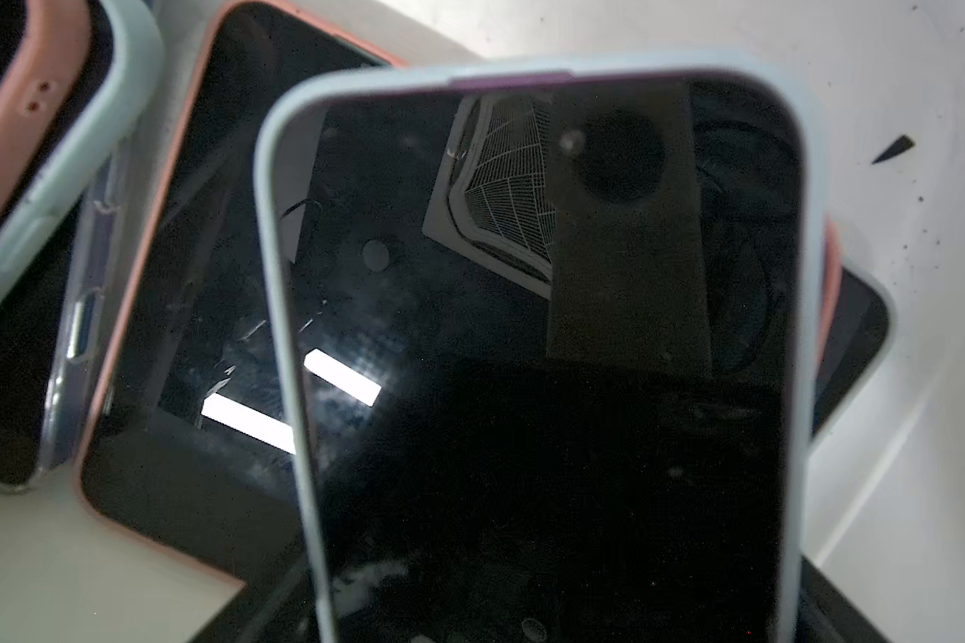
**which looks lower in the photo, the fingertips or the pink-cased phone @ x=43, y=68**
In the photo, the fingertips appear lower than the pink-cased phone @ x=43, y=68.

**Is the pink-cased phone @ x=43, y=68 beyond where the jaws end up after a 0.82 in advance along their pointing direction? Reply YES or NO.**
YES

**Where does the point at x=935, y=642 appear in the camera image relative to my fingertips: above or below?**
In the camera image, the point at x=935, y=642 is below the fingertips.

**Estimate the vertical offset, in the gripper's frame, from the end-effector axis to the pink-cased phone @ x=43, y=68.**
You'd move 8.0 cm up.

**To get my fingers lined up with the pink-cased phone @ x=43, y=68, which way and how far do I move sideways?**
Roughly 9.5 cm to the left.

